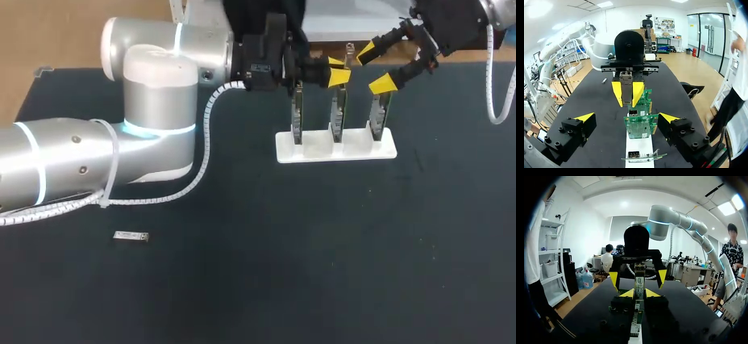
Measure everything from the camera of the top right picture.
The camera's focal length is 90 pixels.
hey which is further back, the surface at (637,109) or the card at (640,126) It would be the surface at (637,109).
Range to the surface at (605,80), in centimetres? It's roughly 53.5 cm from the lens.
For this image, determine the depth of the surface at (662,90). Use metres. Close to 0.429 m.
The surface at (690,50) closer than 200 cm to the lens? No.
